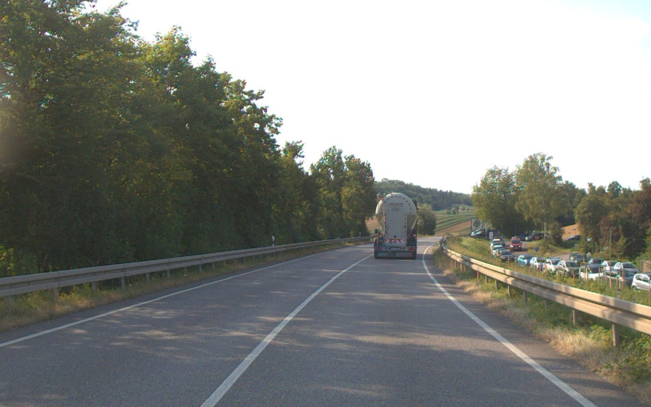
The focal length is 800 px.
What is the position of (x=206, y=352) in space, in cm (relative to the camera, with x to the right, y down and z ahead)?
(-155, 186, 1050)

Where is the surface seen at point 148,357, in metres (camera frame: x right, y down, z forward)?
(-2.22, 1.84, 10.05)

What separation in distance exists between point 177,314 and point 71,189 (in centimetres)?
1262

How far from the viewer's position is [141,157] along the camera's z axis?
1095 inches

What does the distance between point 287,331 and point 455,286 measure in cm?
1208

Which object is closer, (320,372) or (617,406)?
(617,406)

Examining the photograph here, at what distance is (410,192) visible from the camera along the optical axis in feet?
154

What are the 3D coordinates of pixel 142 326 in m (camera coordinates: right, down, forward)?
(-3.02, 1.95, 13.34)

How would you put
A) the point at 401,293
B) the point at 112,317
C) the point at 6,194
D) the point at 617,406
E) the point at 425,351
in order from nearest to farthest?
the point at 617,406
the point at 425,351
the point at 112,317
the point at 401,293
the point at 6,194

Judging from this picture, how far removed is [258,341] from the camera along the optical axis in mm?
11647

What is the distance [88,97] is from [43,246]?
430cm

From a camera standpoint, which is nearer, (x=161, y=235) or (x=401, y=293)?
(x=401, y=293)

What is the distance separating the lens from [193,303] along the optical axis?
17844mm

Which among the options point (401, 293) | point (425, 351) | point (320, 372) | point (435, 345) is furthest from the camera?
point (401, 293)

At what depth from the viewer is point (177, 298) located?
18.9 metres

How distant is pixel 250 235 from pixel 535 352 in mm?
40548

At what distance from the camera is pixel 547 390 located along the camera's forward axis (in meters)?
8.07

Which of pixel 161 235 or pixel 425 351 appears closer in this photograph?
pixel 425 351

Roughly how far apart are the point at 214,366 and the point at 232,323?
15.1ft

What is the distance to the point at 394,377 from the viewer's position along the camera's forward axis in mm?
8650

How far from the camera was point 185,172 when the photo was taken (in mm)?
36860

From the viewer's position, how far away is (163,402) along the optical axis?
7345mm

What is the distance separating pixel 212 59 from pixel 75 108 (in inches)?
499
